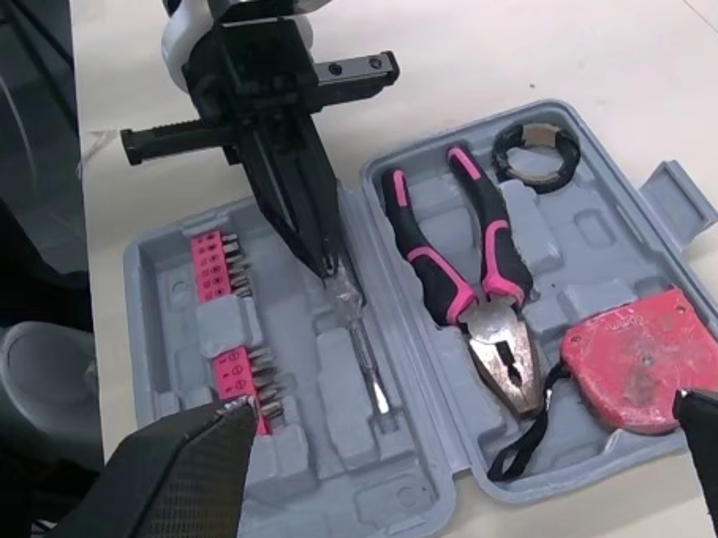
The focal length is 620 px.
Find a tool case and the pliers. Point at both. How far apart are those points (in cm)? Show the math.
Tool case: at (345, 494), depth ≈ 24.9 cm
Pliers: at (503, 352), depth ≈ 26.2 cm
Offset across the image ≈ 8.7 cm
Depth offset = 26.2 − 24.9 = 1.3 cm
Total distance = √(offset across the image² + depth offset²) = √(8.7² + 1.3²) = 8.8 cm
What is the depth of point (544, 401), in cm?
25.3
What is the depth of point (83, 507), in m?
0.064
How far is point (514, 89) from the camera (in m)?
0.369
